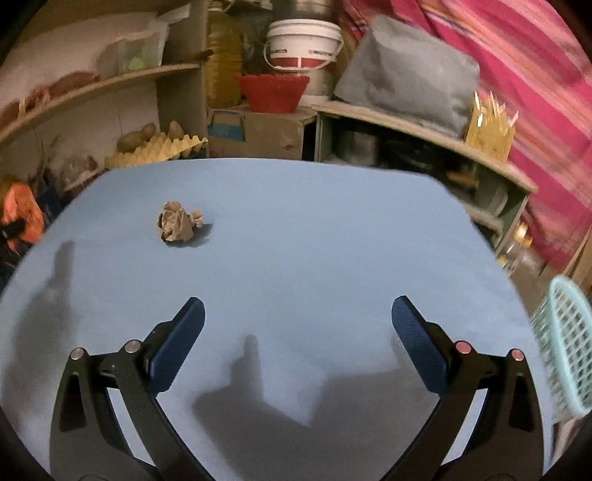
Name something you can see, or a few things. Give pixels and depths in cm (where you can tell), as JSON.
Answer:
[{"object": "red basket", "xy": [274, 93], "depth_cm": 58.9}, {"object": "light-blue mesh basket", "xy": [568, 344]}, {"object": "crumpled brown paper ball", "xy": [178, 226], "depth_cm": 20.7}, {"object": "white bucket", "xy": [302, 41], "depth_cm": 60.6}]

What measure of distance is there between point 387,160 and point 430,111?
0.238 metres

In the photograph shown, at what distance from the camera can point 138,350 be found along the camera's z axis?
0.199 feet

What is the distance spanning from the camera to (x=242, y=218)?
256mm

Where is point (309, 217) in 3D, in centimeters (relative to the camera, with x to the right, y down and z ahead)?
(1.6, -2.2, 26.4)

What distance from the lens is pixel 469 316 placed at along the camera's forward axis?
0.161 m

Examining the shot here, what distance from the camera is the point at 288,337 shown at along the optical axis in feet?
0.505

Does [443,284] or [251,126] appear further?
[251,126]

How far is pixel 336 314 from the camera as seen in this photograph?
0.559 feet

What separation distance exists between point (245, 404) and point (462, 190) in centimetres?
89.9

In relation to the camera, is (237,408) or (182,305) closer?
(237,408)

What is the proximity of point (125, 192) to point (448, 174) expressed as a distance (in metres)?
0.871

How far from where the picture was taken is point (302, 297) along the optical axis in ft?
0.593

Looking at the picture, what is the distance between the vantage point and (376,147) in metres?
0.713

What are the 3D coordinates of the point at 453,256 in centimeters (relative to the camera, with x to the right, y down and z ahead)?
(18.6, 2.5, 22.3)

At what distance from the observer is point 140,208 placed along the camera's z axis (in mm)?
264

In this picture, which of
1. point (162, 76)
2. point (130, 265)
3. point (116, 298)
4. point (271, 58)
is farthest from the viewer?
point (271, 58)

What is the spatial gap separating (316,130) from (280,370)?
0.673m
